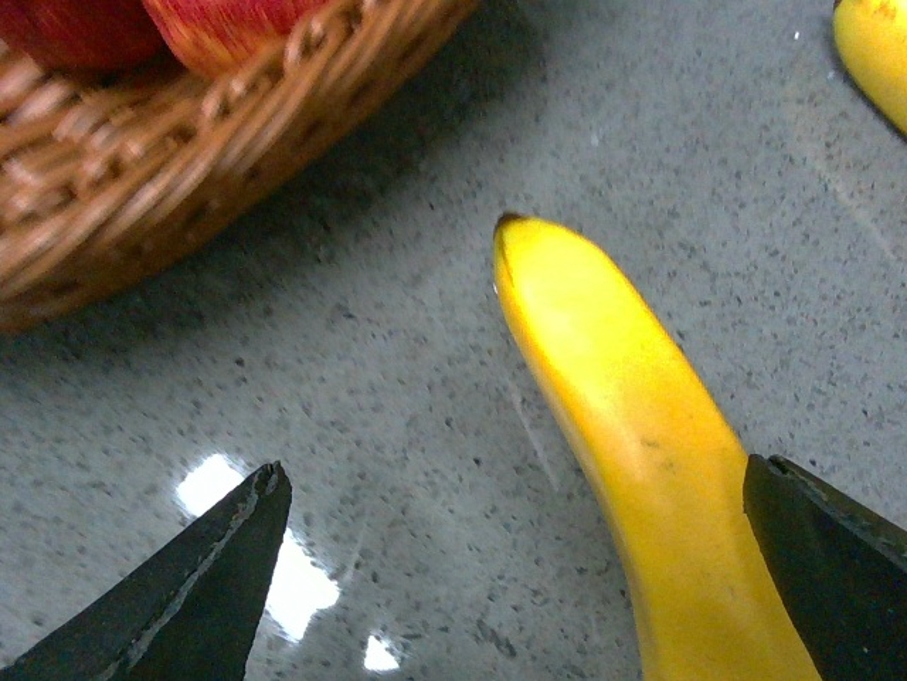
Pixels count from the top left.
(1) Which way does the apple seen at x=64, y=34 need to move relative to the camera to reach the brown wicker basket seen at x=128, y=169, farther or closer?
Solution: closer
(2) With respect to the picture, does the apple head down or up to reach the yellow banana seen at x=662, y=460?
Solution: down
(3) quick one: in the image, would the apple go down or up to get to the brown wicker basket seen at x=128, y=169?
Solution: down
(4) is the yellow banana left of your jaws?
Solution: no
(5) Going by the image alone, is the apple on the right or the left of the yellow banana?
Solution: left
